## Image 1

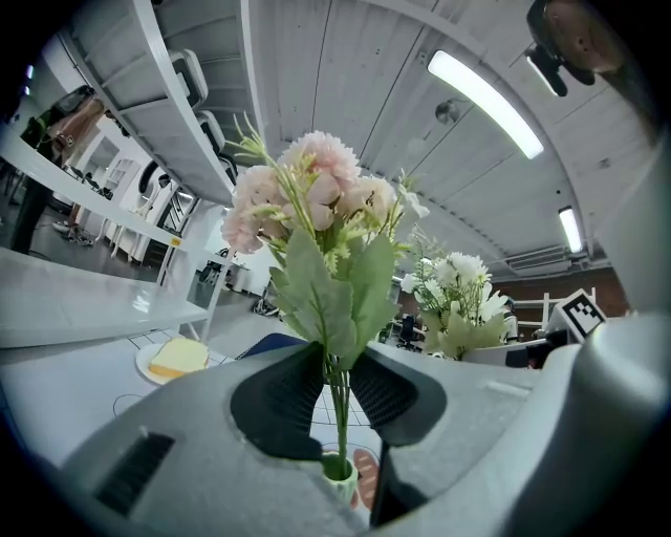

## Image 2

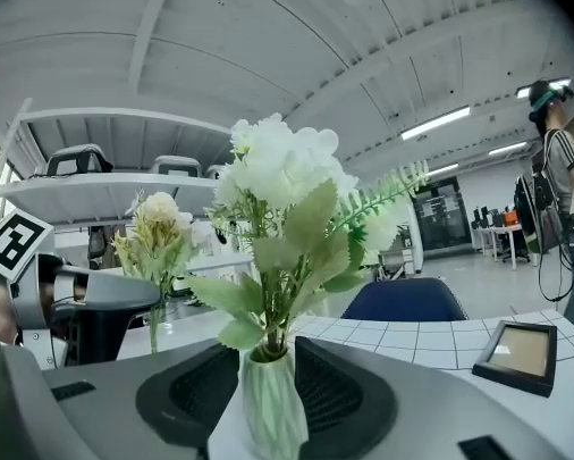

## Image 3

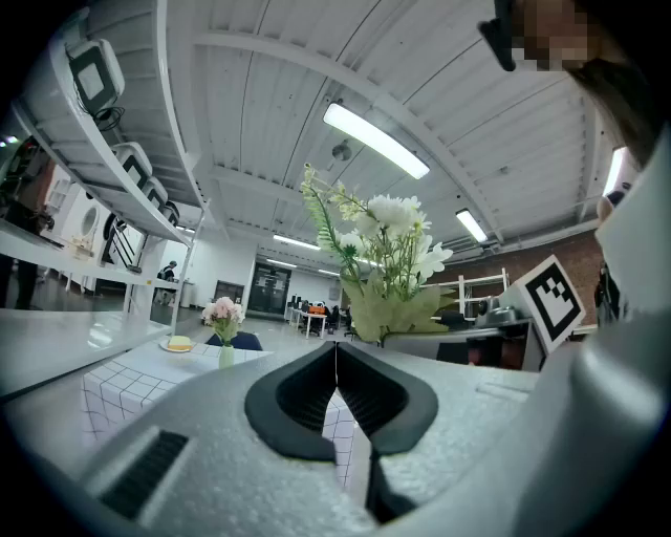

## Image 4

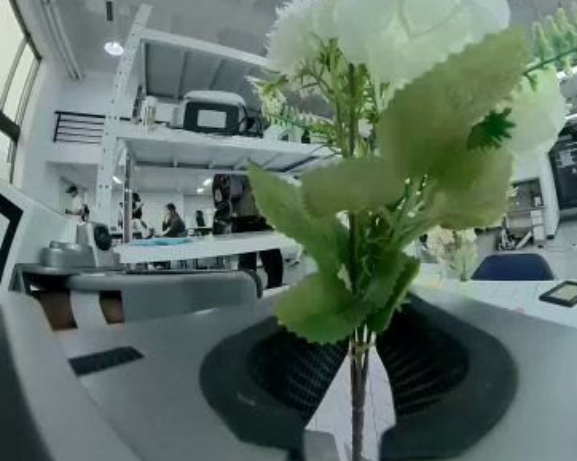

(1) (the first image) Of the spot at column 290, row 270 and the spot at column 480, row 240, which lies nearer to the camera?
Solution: spot at column 290, row 270
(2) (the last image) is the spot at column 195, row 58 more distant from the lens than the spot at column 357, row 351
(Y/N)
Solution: Y
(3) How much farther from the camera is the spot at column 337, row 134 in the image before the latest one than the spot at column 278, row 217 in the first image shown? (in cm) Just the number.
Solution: 142
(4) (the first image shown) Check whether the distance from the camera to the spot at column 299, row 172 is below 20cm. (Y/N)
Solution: Y
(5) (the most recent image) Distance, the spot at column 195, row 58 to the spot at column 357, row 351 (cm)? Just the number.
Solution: 134
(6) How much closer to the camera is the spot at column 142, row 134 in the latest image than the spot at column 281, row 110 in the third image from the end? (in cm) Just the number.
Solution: 134
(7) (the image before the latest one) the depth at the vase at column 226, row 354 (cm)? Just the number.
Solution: 46
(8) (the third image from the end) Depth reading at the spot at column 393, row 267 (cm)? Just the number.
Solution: 407
